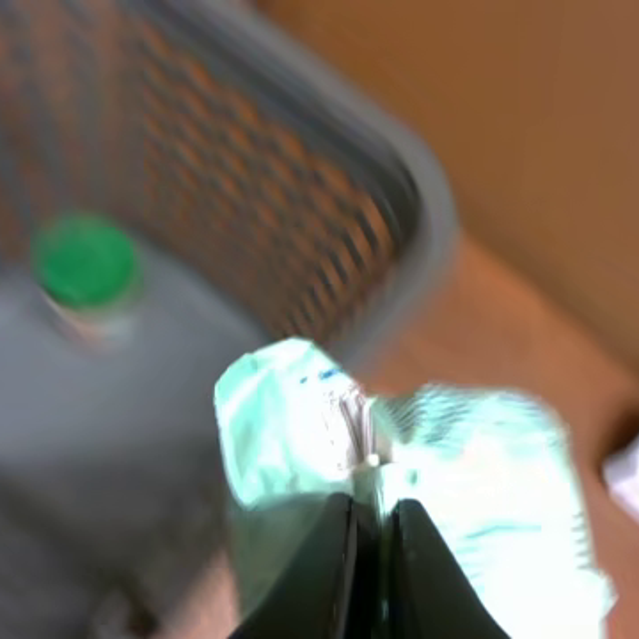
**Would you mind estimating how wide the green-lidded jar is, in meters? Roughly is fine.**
0.07 m.

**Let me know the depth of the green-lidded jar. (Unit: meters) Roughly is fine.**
0.41 m.

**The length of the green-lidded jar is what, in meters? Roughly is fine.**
0.11 m.

